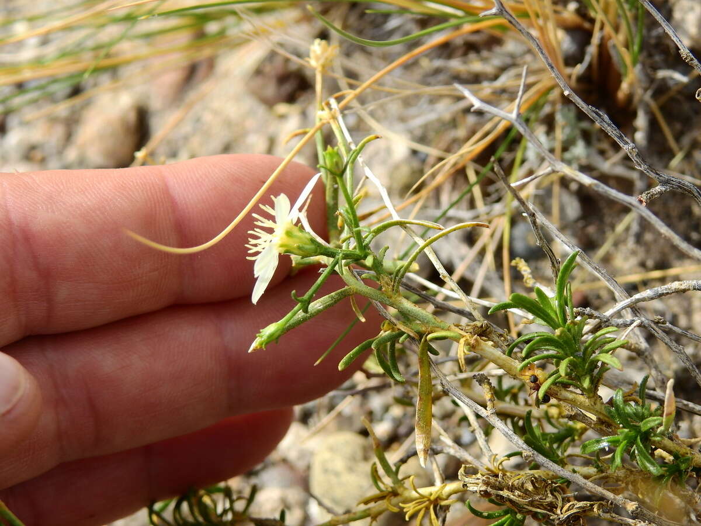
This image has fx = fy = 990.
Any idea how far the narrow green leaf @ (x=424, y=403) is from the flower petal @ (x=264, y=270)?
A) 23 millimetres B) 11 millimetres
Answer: A) 23 millimetres
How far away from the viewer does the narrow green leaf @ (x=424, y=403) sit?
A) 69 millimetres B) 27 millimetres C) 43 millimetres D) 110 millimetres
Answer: D) 110 millimetres
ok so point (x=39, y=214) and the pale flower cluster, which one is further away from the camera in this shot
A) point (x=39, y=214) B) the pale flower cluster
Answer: A) point (x=39, y=214)
